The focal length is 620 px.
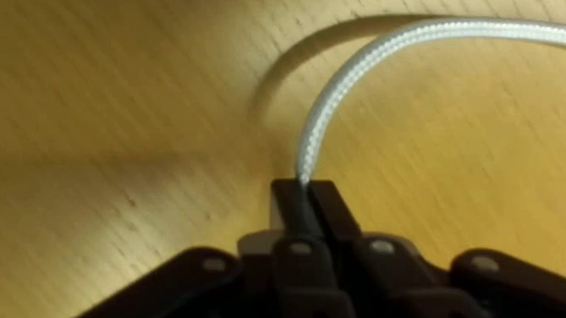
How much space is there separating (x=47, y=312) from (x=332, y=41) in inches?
4.91

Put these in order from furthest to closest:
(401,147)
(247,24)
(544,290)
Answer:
(401,147), (247,24), (544,290)

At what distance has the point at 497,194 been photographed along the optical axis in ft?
0.72

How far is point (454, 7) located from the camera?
197mm

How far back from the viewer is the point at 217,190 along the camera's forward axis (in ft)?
0.64

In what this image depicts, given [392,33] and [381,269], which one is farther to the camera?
[392,33]

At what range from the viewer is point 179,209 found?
19.5 centimetres

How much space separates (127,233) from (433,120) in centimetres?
10.3

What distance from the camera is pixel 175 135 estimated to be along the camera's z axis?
0.19 meters

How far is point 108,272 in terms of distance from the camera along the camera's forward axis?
19.6cm

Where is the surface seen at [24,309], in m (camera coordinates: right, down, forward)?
(-0.083, 0.049, 0.192)

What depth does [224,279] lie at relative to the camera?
116 mm

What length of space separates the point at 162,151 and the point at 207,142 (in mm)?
14

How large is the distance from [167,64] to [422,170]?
0.09 meters

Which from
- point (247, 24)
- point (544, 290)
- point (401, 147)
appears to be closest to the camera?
point (544, 290)

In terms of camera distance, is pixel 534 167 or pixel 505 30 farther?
pixel 534 167

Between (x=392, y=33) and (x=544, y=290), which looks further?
(x=392, y=33)

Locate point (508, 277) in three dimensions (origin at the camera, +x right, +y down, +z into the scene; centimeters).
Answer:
(4.1, 2.2, 12.3)

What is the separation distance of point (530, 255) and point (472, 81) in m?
0.07

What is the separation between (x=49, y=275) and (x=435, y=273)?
12.0 cm

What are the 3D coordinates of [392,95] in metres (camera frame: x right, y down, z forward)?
(0.033, -0.020, 0.200)

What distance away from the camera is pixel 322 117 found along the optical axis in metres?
0.18

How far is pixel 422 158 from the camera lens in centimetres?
20.8
